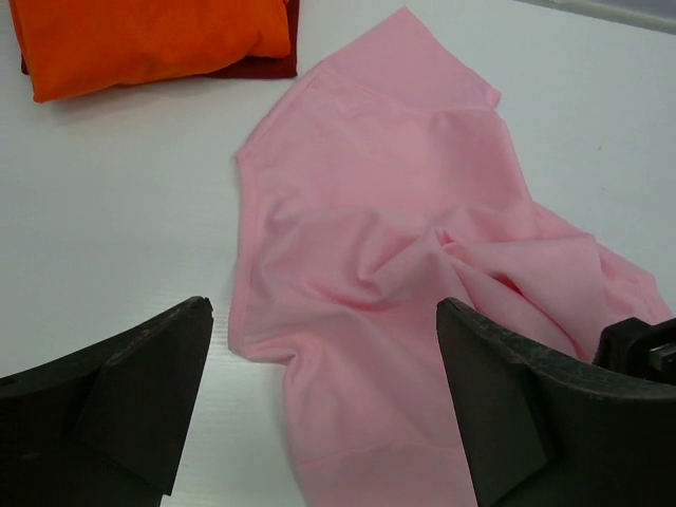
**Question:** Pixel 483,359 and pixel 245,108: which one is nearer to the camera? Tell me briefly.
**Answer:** I'd say pixel 483,359.

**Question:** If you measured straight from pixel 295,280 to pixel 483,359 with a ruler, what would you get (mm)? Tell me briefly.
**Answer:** About 262 mm.

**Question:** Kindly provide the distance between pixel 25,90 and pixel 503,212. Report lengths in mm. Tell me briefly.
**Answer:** It's about 455 mm.

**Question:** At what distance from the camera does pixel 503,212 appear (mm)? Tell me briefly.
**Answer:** About 401 mm from the camera.

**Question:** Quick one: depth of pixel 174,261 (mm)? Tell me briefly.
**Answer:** I'd say 343 mm.

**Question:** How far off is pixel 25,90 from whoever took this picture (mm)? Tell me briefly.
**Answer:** The camera is 368 mm from pixel 25,90.

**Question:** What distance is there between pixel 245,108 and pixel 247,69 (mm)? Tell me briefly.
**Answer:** It comes to 41 mm.

